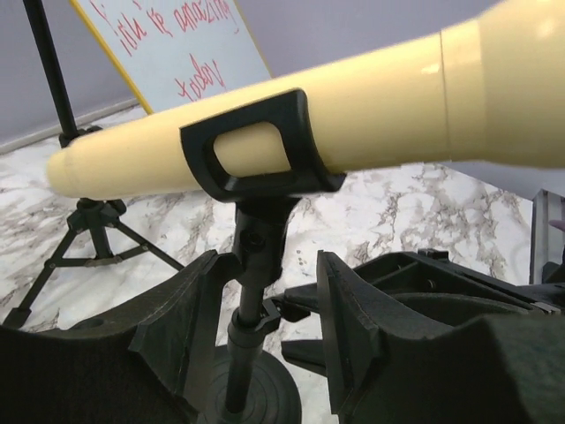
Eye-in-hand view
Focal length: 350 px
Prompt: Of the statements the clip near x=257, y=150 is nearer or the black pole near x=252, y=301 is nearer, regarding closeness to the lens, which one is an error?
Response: The black pole is nearer

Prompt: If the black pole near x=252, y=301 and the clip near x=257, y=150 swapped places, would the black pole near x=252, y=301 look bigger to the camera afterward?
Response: Yes

